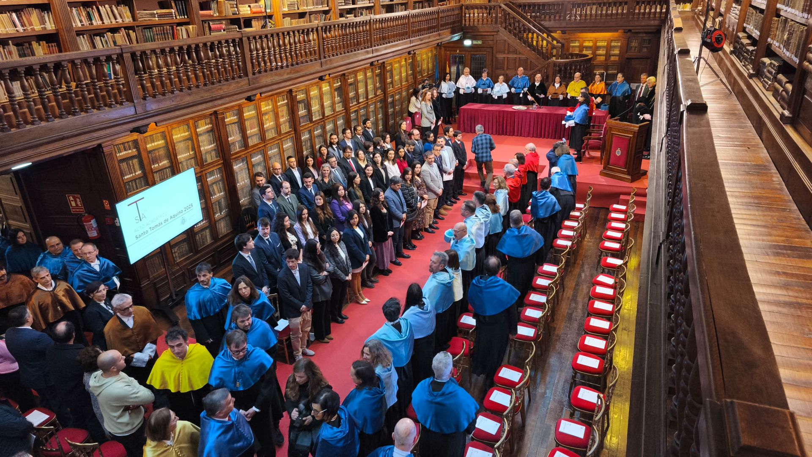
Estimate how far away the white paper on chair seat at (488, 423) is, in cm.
474.2
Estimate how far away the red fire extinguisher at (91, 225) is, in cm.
722.3
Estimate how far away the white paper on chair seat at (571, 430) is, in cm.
458.2
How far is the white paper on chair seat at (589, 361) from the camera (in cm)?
550.4
